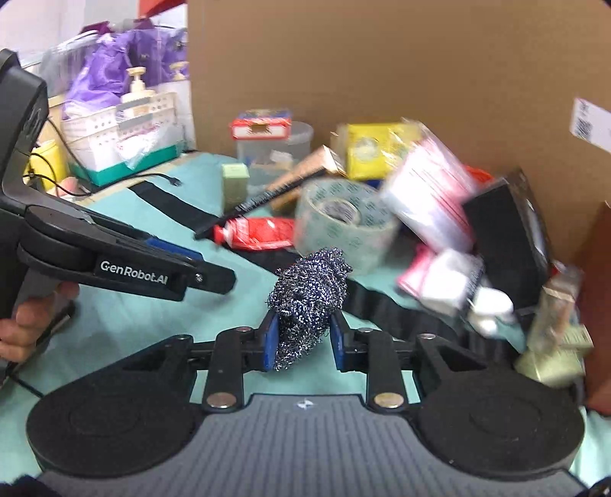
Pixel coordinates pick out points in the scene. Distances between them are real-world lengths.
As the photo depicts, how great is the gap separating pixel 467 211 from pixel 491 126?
12.3cm

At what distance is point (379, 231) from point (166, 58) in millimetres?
676

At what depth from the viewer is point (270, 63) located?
0.33m

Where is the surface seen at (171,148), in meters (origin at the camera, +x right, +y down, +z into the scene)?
(-0.274, -0.207, 0.509)

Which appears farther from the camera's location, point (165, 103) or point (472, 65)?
point (165, 103)

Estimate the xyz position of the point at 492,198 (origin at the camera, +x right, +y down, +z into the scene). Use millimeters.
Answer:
(133, -37, 171)

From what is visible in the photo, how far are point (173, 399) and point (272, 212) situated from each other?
25.5 centimetres

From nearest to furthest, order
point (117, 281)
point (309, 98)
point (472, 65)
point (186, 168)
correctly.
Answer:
point (117, 281) < point (472, 65) < point (309, 98) < point (186, 168)

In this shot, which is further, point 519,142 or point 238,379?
point 519,142

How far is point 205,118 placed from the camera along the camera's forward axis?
454 millimetres

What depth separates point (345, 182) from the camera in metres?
0.27

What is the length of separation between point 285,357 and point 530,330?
15.3cm

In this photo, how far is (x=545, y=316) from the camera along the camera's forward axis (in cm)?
12.2

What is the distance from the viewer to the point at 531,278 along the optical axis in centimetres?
16.1

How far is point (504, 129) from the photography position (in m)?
0.22

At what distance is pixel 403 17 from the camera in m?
0.21

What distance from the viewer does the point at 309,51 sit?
0.29 meters

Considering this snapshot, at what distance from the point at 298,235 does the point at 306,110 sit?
0.641 feet

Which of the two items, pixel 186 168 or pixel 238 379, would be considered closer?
pixel 238 379

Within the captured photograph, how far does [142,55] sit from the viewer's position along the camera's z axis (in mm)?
507

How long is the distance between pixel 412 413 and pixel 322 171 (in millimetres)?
237

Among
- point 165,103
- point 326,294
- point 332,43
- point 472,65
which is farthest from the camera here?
point 165,103

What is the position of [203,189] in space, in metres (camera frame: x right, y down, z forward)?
(-0.139, -0.082, 0.361)
